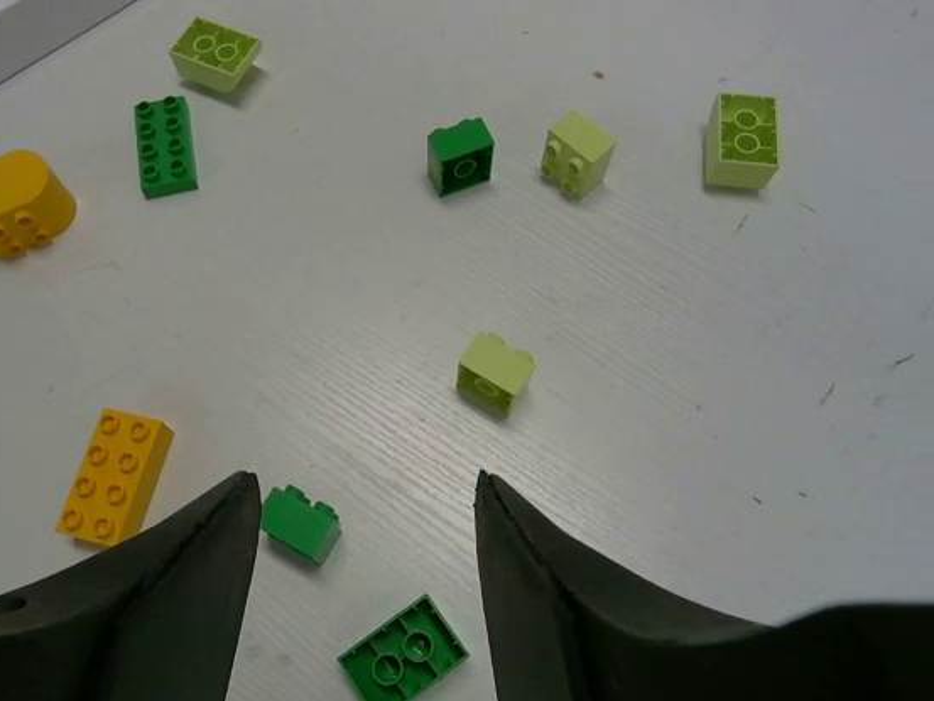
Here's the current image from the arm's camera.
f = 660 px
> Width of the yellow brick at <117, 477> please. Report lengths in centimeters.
3.6
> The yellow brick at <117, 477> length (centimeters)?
6.3
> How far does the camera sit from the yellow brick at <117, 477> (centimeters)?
31.6
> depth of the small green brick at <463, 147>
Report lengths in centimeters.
35.2
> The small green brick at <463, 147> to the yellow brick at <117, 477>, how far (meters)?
0.244
